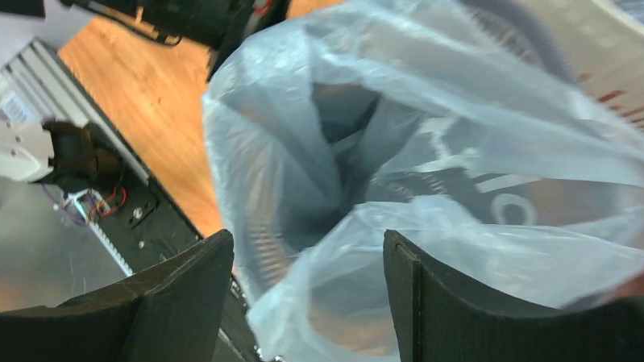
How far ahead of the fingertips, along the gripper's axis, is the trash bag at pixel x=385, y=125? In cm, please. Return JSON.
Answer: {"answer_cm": 17.2}
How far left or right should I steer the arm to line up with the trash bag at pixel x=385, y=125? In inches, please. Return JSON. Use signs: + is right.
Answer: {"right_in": 2.5}
